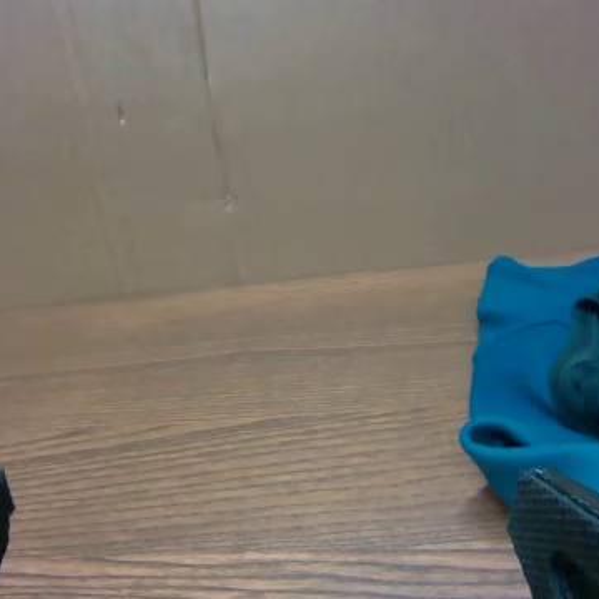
How far does the blue garment located at (518,440) sit to either side of the jaws in cm? Return JSON. Positive means left.
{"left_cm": -14.4}
30 centimetres forward along the gripper axis — would that still leave it short of the blue garment located at (518,440)? Return JSON.
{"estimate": false}
